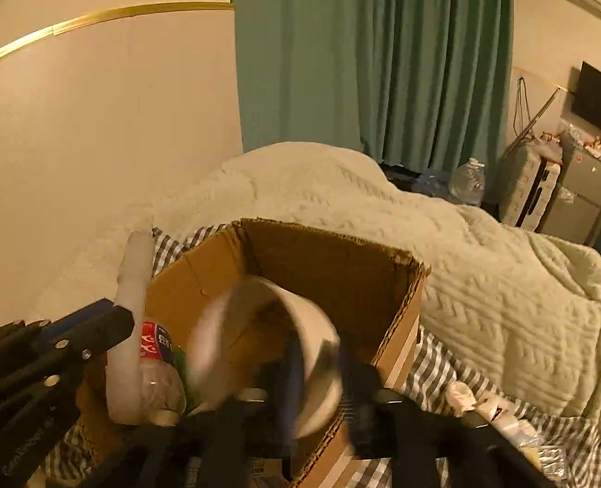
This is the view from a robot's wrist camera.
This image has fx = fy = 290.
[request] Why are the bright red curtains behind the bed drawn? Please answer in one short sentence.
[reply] The curtains behind the bed are green rather than bright red, and the photo does not show why they are drawn.
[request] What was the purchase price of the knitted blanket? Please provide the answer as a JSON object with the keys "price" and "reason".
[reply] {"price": null, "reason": "The purchase price cannot be determined from the photo."}
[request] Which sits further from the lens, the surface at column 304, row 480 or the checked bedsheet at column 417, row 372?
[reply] checked bedsheet at column 417, row 372
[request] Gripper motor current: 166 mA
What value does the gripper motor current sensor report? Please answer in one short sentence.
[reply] The gripper motor current sensor reports 166 mA.
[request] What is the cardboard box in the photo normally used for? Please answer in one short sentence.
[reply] A cardboard box is normally used for storing or transporting items.
